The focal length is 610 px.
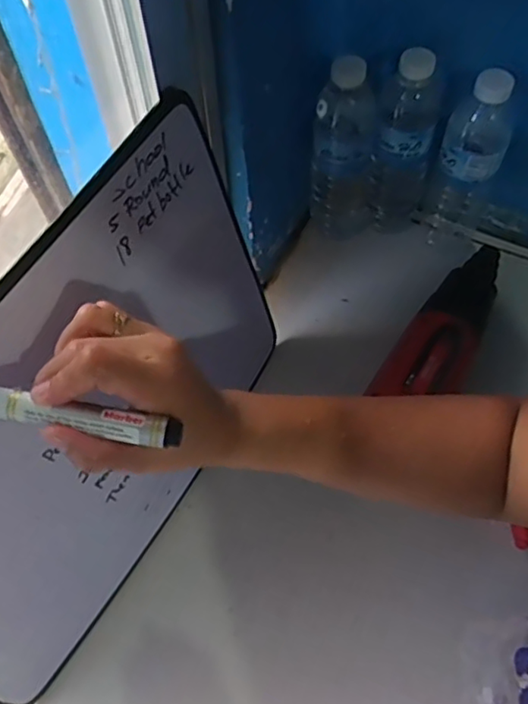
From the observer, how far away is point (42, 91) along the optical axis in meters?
0.538

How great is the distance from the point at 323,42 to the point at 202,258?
261 millimetres

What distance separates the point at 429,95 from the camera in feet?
1.846

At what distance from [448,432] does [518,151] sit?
1.156 ft

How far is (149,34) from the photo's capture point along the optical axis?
0.365m

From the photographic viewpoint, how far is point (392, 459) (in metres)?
0.389

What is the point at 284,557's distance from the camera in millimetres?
540

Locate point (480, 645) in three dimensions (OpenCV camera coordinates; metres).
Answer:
(0.122, 0.166, 0.342)

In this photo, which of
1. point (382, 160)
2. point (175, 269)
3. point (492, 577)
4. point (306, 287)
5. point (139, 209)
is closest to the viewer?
point (139, 209)

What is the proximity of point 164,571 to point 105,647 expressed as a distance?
7.5cm

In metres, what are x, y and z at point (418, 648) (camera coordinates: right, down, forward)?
(0.130, 0.249, 0.509)

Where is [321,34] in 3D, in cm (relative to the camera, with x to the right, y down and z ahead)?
(5.3, -29.5, 57.0)

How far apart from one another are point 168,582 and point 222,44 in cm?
43.2

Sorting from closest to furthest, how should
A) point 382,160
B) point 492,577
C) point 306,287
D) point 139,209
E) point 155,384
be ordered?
1. point 155,384
2. point 139,209
3. point 492,577
4. point 382,160
5. point 306,287

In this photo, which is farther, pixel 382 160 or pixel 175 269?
pixel 382 160

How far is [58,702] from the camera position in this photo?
0.468 m

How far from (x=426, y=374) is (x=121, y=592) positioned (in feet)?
1.069

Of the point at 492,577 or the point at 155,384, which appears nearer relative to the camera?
the point at 155,384

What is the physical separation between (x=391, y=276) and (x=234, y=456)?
375 millimetres

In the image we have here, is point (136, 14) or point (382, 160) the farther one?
point (382, 160)

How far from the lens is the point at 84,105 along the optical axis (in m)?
0.556

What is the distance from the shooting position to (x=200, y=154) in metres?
0.445

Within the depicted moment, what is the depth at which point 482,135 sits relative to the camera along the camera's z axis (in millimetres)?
566
